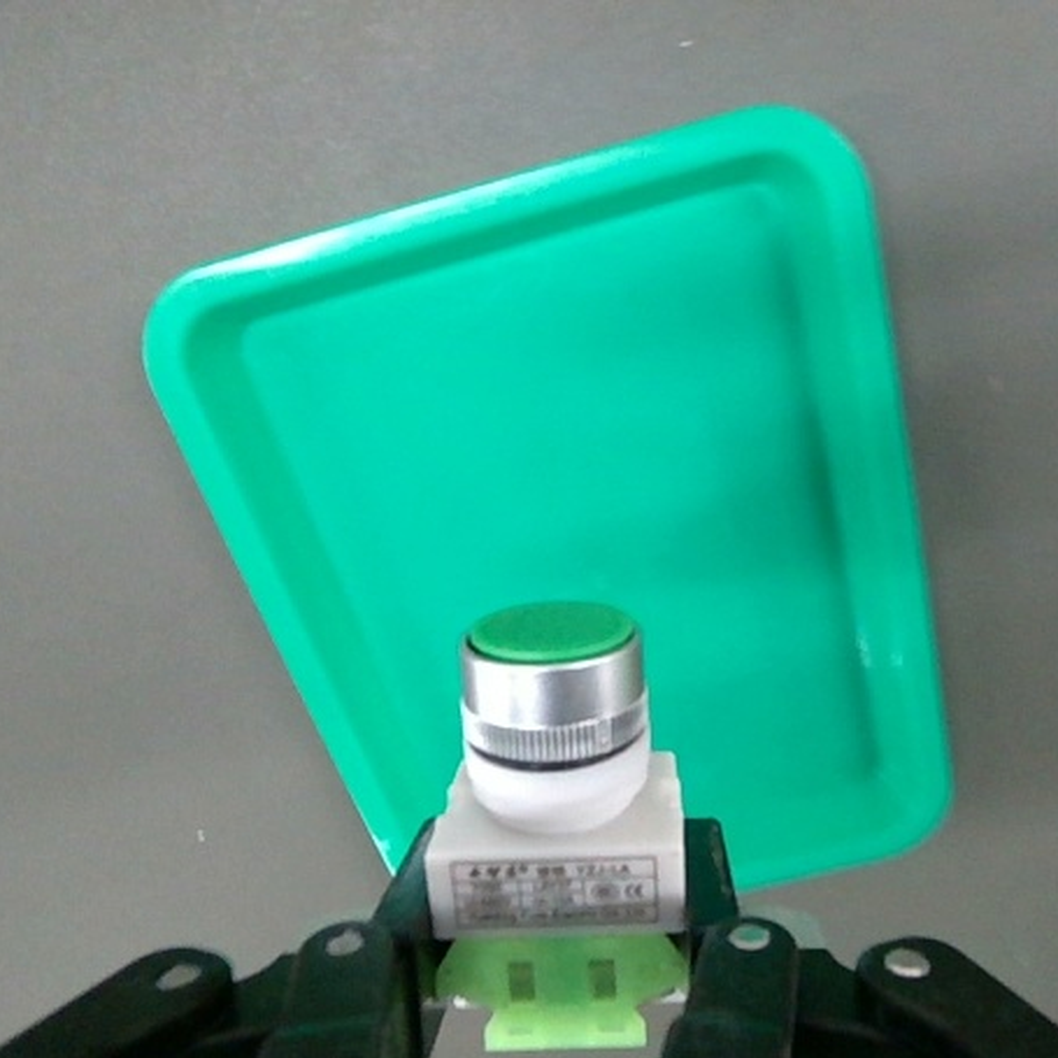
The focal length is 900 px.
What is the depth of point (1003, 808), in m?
0.454
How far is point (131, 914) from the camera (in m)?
0.463
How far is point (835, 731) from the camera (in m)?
0.428
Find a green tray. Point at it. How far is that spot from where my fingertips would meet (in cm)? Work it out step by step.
Where the fingertips would meet: pixel (573, 908), depth ≈ 16.4 cm
Green tray: pixel (594, 377), depth ≈ 35.5 cm
Forward = object depth - fingertip depth = 35.5 - 16.4 = 19.1 cm
Right of the fingertips ≈ -0.4 cm
Down from the fingertips ≈ -13.7 cm
Straight-line distance = √(forward² + right² + down²) = √(19.1² + (-0.4)² + (-13.7)²) = 23.5 cm
